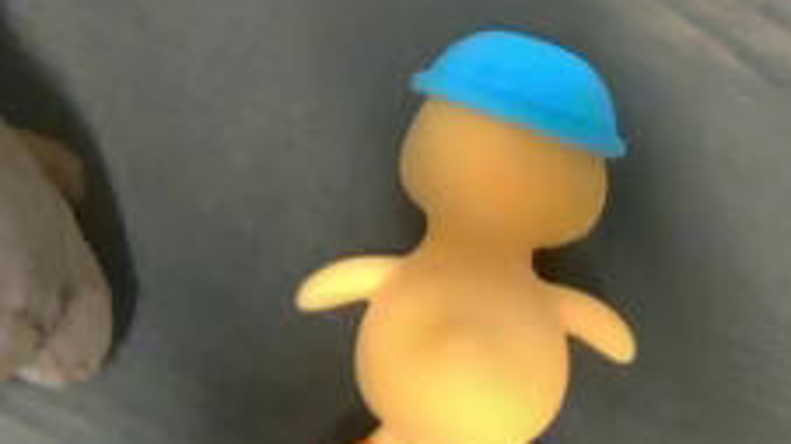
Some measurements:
real length of the blue cap = 4 centimetres.
sensor-to-blue cap distance = 26 centimetres.
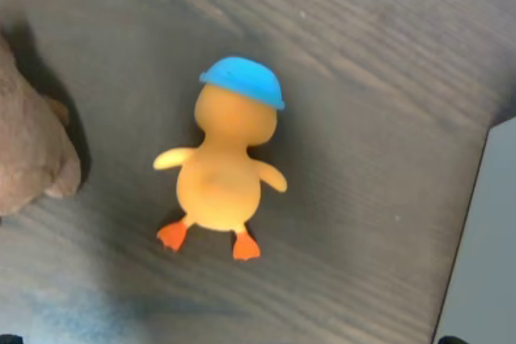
sensor-to-blue cap seen at [235, 73] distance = 24 centimetres.
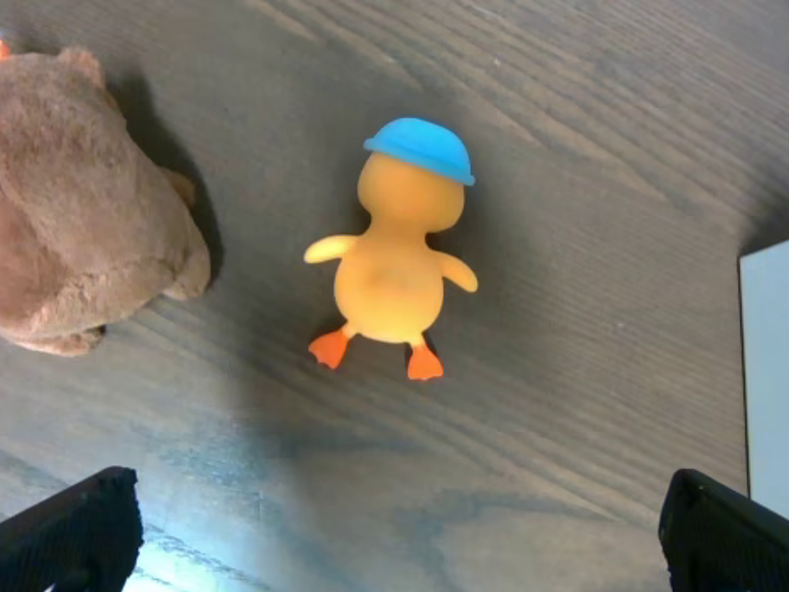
sensor-to-brown plush distance = 18 centimetres.
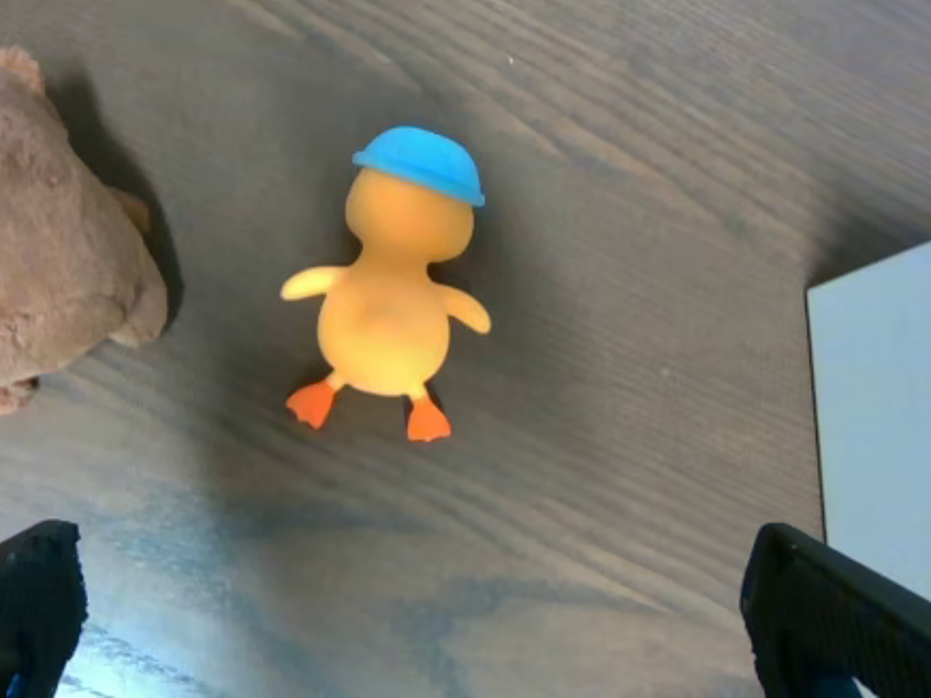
sensor-to-blue cap distance = 26 centimetres.
